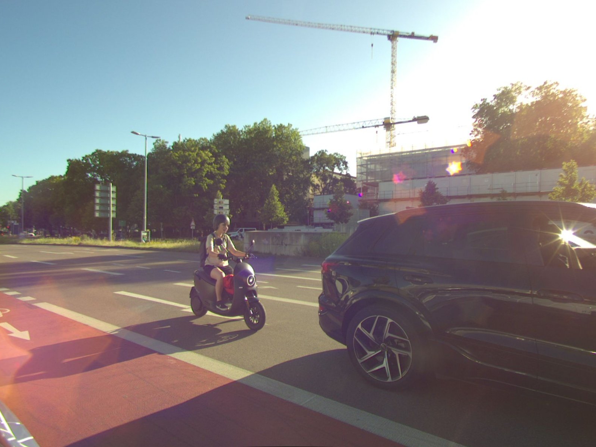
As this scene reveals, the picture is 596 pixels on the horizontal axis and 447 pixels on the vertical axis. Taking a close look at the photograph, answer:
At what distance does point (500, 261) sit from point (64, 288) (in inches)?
393

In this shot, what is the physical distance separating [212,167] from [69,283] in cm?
5723

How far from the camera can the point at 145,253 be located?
71.7ft

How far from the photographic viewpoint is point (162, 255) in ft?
67.1

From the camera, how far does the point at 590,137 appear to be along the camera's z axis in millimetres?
45886

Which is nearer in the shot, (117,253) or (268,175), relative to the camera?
(117,253)

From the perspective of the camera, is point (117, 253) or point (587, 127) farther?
point (587, 127)

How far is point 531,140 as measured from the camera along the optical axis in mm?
48792

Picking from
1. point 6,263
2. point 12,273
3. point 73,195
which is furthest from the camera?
point 73,195

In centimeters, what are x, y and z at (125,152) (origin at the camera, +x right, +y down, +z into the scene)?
(-3628, -1446, 7706)

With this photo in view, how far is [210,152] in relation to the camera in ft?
235

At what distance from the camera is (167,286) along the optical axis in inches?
374

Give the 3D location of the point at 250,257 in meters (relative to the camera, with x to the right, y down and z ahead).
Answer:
(-0.73, 0.52, 5.70)

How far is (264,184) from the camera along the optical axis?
7433 centimetres

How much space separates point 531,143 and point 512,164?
124 inches

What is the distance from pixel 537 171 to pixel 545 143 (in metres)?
13.9

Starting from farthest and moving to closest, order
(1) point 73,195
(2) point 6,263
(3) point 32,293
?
(1) point 73,195 → (2) point 6,263 → (3) point 32,293

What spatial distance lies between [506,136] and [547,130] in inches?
194

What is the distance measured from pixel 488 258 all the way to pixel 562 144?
57622mm

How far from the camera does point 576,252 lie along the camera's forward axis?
3.36m

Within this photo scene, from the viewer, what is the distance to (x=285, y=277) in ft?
35.4

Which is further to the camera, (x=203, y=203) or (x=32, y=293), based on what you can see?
(x=203, y=203)

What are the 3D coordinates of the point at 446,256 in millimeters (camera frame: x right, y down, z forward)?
(1221, 262, 3095)
